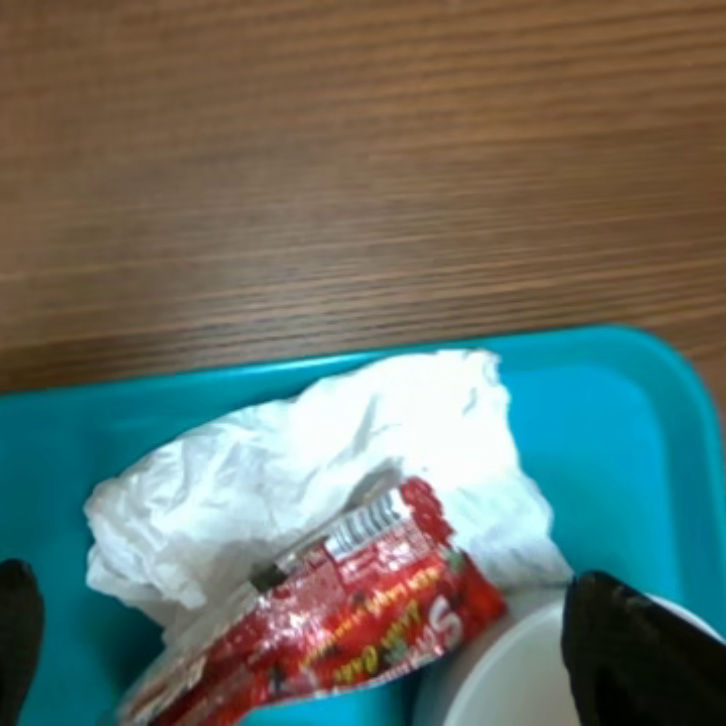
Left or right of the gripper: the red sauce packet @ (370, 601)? right
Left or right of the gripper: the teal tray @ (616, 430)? right
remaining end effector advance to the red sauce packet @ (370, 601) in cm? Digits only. 8.7
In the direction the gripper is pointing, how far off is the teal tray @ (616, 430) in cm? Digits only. 15.2
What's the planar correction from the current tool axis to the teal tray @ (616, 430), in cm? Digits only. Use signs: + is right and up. (12.3, -6.6)
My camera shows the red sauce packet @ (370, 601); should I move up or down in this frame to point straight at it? down
